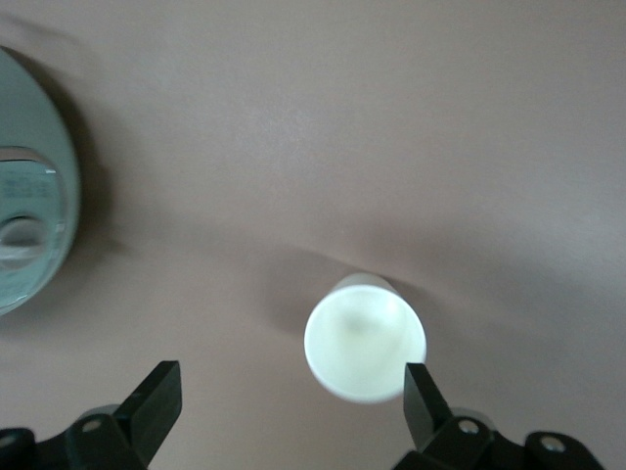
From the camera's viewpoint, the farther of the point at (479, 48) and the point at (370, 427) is the point at (370, 427).
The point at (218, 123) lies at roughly 0.314 m from the camera.
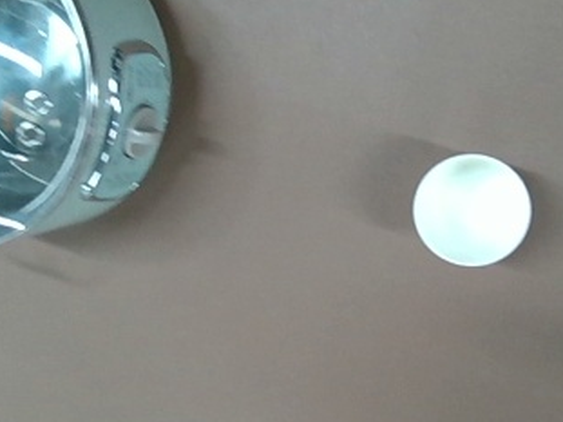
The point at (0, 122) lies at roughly 0.576 m from the camera.
